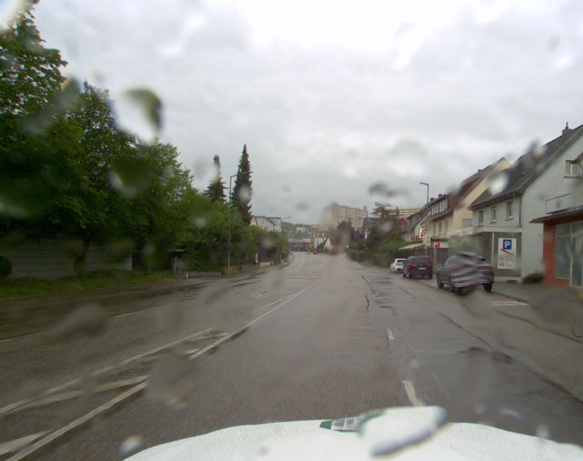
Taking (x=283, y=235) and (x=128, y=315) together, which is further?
(x=283, y=235)

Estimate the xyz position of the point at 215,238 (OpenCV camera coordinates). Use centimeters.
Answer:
(-594, 74, 3616)

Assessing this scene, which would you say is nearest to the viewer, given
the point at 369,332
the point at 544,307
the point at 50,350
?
the point at 50,350

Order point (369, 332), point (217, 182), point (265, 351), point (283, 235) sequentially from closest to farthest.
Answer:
point (265, 351)
point (369, 332)
point (283, 235)
point (217, 182)

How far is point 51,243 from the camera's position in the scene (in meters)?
23.1

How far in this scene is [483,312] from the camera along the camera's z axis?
1154 cm

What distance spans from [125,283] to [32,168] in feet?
25.0

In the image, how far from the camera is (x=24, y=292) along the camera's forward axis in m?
16.7

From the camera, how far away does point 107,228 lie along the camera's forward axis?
2276cm

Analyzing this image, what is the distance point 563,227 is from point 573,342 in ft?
41.3

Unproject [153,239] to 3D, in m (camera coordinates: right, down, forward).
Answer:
(-8.65, 0.67, 29.17)

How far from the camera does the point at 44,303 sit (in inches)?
590

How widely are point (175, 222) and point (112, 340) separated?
855 inches

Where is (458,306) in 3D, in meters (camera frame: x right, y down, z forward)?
(5.49, 2.43, 13.18)

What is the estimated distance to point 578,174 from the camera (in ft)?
86.5

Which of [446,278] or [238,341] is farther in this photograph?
[446,278]

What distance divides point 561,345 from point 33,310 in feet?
46.5

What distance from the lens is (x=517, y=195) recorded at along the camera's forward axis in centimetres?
2753

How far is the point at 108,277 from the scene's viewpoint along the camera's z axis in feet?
77.6

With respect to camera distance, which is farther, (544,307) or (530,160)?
(530,160)

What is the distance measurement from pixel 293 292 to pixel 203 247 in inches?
718

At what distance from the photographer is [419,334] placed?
8381 millimetres

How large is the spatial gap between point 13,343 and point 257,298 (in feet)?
29.0
